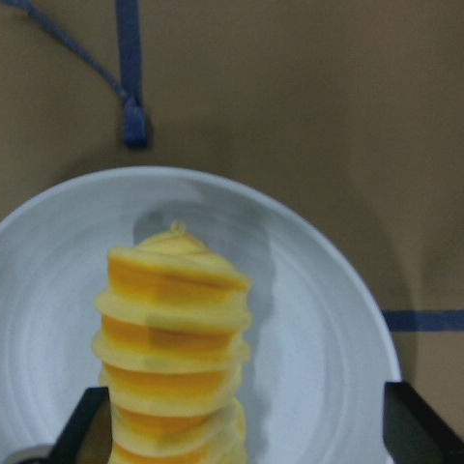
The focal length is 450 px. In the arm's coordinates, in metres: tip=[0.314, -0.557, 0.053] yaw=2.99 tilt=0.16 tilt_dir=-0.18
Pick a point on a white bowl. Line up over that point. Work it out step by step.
White bowl: pixel (20, 364)
Going straight down, the gripper lands at: (253, 343)
Error right in the picture ≈ -0.119 m
Error up in the picture ≈ -0.015 m
Picture right, in the arm's axes = (cos(yaw), sin(yaw)) = (cos(2.99), sin(2.99)) = (-0.989, 0.151)
Picture up, in the arm's axes = (-sin(yaw), cos(yaw)) = (-0.151, -0.989)
Move = error right · picture right + error up · picture up = -0.119 · (-0.989, 0.151) + (-0.015) · (-0.151, -0.989) = (0.120, -0.003) m
Target = tip + move = (0.314, -0.557) + (0.120, -0.003) = (0.434, -0.560) m
Distance to move = √(0.120² + (-0.003)²) = 0.120 m
Lined up before moving (within 0.02 m)? 0.120 ≥ 0.02, so no
